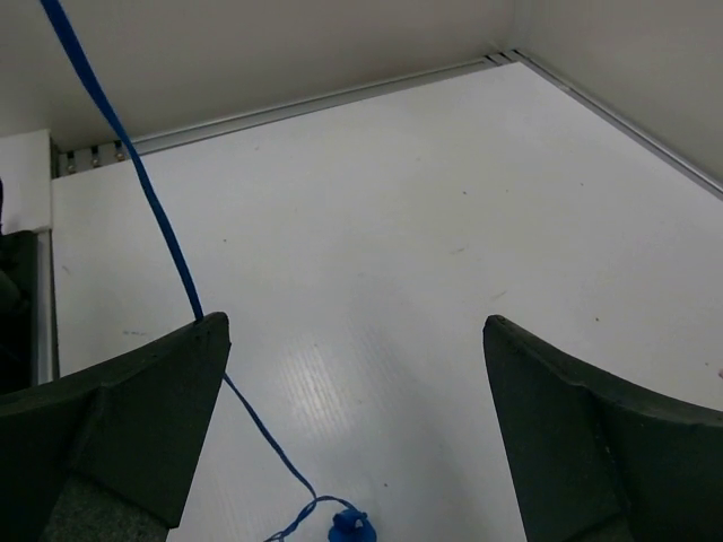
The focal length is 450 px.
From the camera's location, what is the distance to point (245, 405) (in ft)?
1.146

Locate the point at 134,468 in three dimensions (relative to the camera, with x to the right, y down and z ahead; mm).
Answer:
(-49, 42, 91)

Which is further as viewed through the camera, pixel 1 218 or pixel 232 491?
pixel 1 218

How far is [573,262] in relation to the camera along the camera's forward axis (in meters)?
0.447

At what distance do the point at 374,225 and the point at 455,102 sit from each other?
278 millimetres

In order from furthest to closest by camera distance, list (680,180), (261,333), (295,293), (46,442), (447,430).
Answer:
(680,180) > (295,293) > (261,333) > (447,430) > (46,442)

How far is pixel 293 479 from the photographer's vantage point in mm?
316

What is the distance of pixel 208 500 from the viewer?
1.004 ft

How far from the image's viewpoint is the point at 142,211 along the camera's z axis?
1.600 ft

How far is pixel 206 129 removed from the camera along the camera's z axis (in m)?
0.609

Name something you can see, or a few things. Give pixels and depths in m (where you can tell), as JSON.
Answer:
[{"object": "cord", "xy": [147, 192]}, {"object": "plug", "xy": [350, 526], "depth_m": 0.295}]

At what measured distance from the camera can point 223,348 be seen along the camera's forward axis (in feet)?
0.472

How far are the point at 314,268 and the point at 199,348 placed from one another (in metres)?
0.316

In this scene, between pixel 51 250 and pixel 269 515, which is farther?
pixel 51 250

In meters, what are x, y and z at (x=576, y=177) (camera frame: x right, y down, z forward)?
(0.248, -0.109, 0.534)

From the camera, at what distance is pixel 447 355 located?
1.246ft

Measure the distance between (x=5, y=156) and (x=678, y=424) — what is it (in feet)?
2.295

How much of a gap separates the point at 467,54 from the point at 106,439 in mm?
823
